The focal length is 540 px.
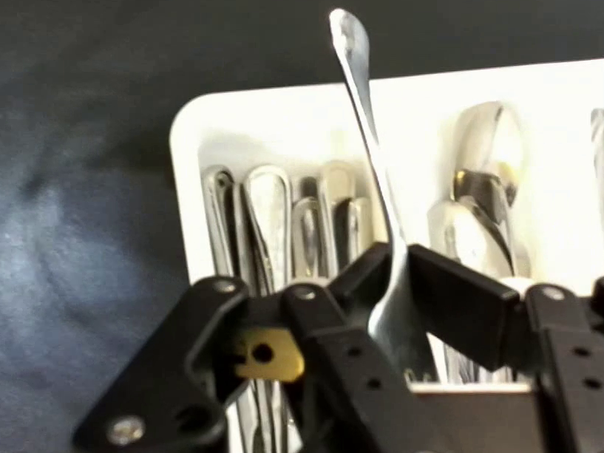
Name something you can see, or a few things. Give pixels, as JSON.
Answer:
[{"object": "silver utensil", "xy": [381, 174]}]

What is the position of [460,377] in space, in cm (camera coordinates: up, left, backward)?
(-6.9, -7.2, -24.8)

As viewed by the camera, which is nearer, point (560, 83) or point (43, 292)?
point (43, 292)

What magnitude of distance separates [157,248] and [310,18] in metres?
0.13

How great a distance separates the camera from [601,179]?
30.6 centimetres

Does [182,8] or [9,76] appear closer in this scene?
[9,76]

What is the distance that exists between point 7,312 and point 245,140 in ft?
0.40

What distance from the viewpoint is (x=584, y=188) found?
0.26 m

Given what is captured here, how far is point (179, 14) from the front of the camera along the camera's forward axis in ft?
0.82

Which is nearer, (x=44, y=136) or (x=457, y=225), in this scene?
(x=44, y=136)

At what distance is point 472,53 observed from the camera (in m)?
0.29

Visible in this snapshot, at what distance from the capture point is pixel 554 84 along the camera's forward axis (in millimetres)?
256

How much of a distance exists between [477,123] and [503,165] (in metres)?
0.03

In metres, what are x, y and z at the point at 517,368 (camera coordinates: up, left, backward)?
(-0.035, -0.054, -0.135)

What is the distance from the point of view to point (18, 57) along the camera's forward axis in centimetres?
23.1

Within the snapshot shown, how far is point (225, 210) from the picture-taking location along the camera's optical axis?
235 millimetres

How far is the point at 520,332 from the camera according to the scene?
13.4 centimetres

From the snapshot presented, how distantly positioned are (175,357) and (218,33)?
0.19 m
